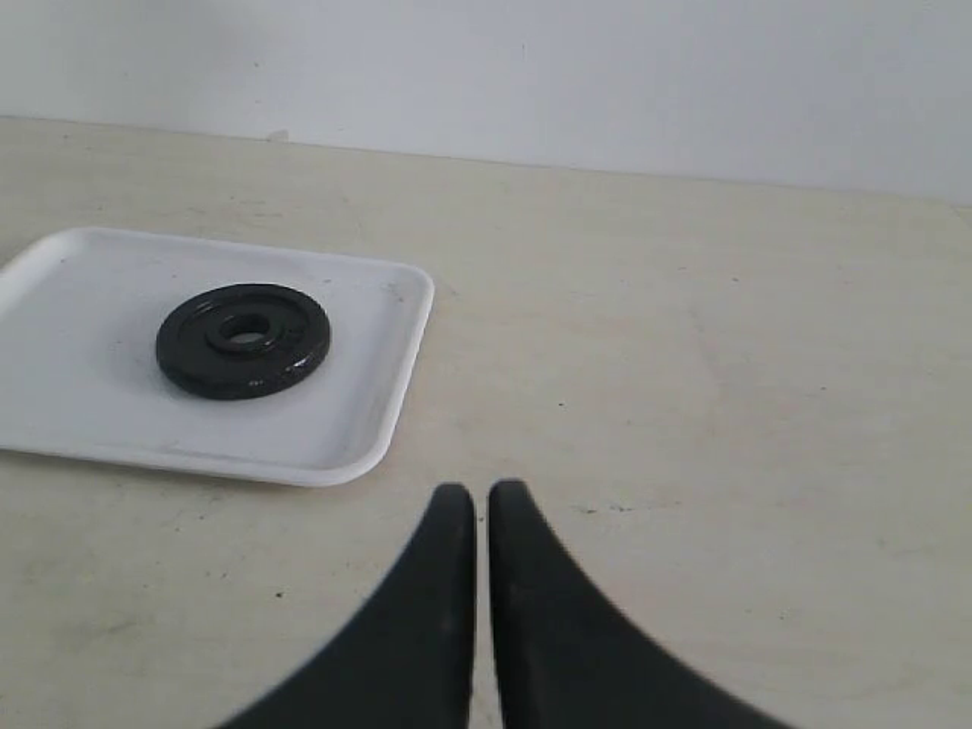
Measure the sideways offset of the black plate seen at (245, 340) from the jaws. Use m. Digits only. Count left as positive.
0.134
Project the fingertip-to-white tray seen at (91, 395) vector onto the approach axis: how long is it (m)? Digits only.
0.252
Tell me the sideways offset of the white tray seen at (91, 395) relative to the end effector. Use m. Digits only. Count left as positive.
0.199
